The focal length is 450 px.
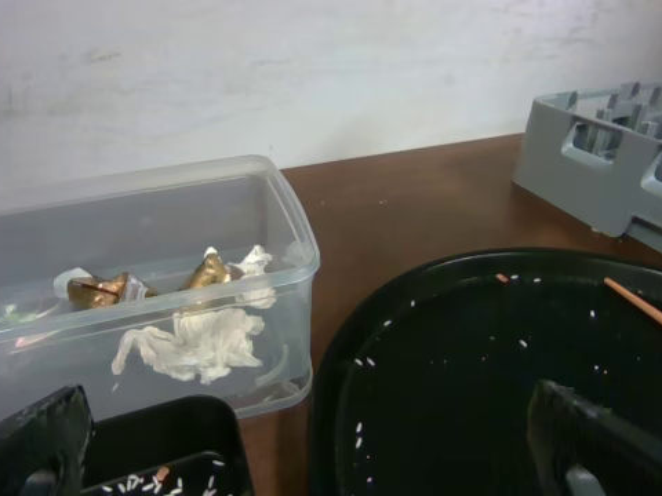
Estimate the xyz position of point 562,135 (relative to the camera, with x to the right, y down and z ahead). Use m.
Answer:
(0.252, -0.123, 0.498)

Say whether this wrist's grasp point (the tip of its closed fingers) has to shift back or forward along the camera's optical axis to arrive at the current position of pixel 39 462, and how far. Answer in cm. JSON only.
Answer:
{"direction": "back", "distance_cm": 1.9}

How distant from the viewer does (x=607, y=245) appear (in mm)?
451

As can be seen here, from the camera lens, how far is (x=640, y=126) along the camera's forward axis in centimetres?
58.2

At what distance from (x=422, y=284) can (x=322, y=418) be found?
0.151 m

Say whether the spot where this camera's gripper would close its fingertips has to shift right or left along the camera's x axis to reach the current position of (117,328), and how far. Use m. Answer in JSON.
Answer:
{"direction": "left", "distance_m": 0.105}

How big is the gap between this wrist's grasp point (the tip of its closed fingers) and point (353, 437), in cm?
19.5

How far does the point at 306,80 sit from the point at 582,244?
0.378m

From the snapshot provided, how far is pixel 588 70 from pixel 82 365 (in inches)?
31.24

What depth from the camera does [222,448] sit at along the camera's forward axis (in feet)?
0.850

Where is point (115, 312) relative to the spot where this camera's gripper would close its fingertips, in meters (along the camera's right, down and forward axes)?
(-0.104, -0.002, 0.125)

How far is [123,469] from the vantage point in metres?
0.249

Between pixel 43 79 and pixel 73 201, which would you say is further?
pixel 43 79

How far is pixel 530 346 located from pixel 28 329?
1.044ft

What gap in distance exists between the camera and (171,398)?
0.265m

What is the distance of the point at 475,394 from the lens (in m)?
0.297

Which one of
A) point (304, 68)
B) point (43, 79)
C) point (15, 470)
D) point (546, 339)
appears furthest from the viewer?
point (304, 68)

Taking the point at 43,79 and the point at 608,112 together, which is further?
the point at 608,112

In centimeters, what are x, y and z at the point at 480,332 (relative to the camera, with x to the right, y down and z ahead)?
(11.3, 6.4, 34.4)

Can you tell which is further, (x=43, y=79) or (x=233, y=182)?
(x=43, y=79)

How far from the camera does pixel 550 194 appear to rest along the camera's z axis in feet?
1.728

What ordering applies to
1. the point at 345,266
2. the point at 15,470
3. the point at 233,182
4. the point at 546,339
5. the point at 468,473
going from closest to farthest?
the point at 15,470
the point at 468,473
the point at 546,339
the point at 233,182
the point at 345,266

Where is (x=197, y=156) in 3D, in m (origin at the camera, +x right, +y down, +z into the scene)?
(-0.178, -0.122, 0.589)

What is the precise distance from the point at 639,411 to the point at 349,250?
0.866 feet

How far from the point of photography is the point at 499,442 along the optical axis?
26.7 cm

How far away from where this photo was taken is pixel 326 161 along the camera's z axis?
2.128ft

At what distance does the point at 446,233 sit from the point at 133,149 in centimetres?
39.8
